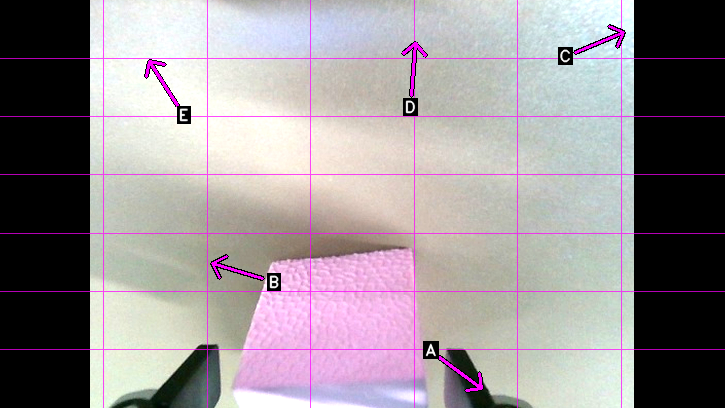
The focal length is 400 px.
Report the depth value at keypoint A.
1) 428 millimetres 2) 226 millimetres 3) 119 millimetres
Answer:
3
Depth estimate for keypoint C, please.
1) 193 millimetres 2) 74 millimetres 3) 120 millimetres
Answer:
3
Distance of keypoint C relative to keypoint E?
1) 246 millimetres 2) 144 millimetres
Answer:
2
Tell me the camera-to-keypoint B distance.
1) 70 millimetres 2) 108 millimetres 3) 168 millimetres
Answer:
3
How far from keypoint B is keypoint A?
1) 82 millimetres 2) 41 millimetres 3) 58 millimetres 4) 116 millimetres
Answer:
4
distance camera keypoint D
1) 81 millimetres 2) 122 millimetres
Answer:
2
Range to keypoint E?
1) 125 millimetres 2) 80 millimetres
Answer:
1
